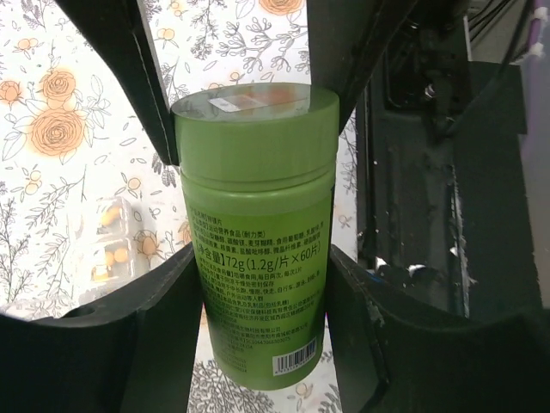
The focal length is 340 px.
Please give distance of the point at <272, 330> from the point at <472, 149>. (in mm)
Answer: 238mm
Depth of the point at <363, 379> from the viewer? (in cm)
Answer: 8.4cm
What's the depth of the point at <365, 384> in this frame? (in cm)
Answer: 8.3cm
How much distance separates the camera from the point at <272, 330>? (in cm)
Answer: 11.2cm
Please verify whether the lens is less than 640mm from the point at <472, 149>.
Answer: yep
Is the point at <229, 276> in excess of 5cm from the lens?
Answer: yep
